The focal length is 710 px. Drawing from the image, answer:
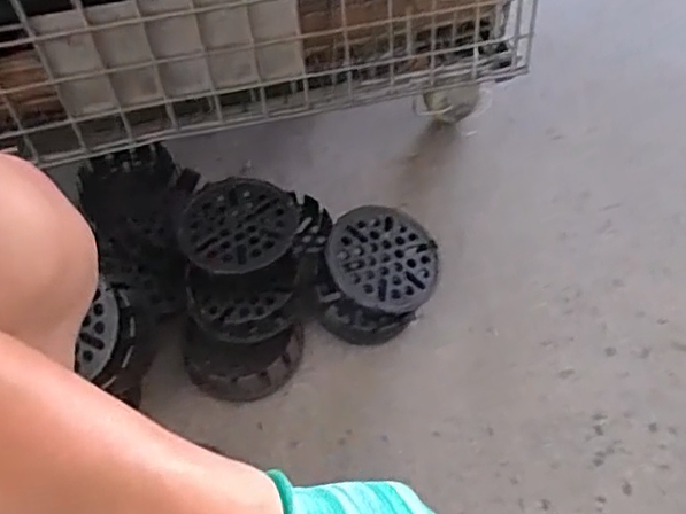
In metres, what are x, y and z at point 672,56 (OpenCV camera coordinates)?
(0.495, -0.301, 1.041)

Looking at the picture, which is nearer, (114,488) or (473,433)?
(114,488)

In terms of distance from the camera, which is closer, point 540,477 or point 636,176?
point 540,477

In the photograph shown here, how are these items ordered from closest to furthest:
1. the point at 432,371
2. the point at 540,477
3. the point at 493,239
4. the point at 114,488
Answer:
the point at 114,488
the point at 540,477
the point at 432,371
the point at 493,239

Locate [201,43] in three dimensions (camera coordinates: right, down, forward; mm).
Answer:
(-138, -210, 705)

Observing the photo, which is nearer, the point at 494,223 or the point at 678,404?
the point at 678,404

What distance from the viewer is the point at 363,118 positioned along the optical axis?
97.1cm

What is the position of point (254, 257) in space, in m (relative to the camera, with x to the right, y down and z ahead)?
(-0.097, 0.001, 0.792)

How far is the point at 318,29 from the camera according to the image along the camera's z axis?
0.732 m

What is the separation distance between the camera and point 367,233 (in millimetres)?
813

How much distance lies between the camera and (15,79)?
72.4 cm

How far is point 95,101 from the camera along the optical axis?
2.406 feet

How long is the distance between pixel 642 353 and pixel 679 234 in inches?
7.02

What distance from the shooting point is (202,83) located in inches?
29.32

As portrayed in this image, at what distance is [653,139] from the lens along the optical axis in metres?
0.962

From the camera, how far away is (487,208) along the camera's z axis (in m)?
0.930

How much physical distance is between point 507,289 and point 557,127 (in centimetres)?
27.6

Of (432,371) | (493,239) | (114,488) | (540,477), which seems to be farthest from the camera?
(493,239)

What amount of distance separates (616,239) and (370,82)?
1.197 feet

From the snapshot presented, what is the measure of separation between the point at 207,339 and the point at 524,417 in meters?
0.353

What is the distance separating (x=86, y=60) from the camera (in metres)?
0.700

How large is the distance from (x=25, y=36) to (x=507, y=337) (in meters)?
0.586

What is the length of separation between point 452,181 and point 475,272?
151mm
